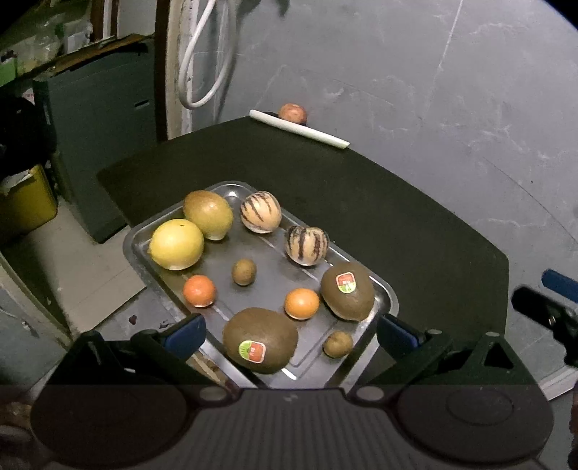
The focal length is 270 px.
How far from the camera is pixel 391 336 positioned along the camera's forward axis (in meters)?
0.12

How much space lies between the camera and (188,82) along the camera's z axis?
64.2 centimetres

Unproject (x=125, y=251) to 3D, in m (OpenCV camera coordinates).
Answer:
(-0.196, 0.002, 0.272)

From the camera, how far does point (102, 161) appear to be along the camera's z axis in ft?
2.85

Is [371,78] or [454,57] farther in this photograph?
[371,78]

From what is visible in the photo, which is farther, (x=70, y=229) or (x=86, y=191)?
(x=70, y=229)

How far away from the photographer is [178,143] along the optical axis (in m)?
0.46

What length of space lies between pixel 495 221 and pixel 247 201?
49.7 centimetres

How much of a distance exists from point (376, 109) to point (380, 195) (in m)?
0.20

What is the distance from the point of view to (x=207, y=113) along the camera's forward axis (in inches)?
30.08

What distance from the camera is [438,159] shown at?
466mm

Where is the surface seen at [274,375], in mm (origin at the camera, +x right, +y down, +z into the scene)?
(-17, 119, 234)

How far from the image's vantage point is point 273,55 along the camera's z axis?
547 mm

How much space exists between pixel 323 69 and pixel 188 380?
2.072 feet

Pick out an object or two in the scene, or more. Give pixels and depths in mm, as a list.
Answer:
- small brown fruit (244,272): 278 mm
- metal tray (388,295): 304 mm
- yellow citrus (176,244): 256 mm
- greenish-brown pear-like fruit (207,214): 293 mm
- dark counter (397,217): 438 mm
- reddish apple (293,113): 561 mm

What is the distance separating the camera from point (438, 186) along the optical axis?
495mm

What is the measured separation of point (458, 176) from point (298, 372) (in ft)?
1.57

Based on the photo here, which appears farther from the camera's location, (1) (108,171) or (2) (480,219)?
(2) (480,219)
